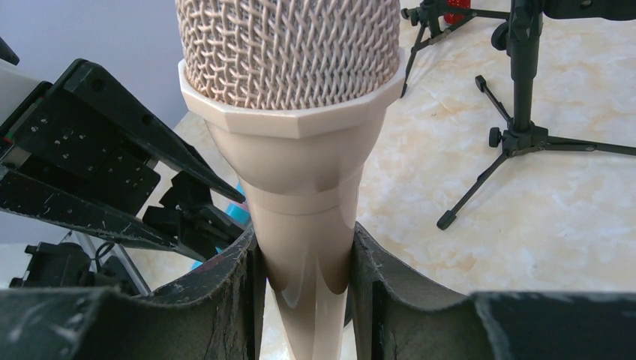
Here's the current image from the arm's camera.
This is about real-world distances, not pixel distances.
**Question:** What's the distance between the spot at 53,152 and the spot at 520,22?
**Answer:** 30.6 centimetres.

**Question:** How far off is the spot at 447,206 from whoever took this picture?
**Answer:** 36.4 centimetres.

**Question:** Which has the lower depth value, the spot at 79,65 or the spot at 520,22?
**Answer:** The spot at 79,65.

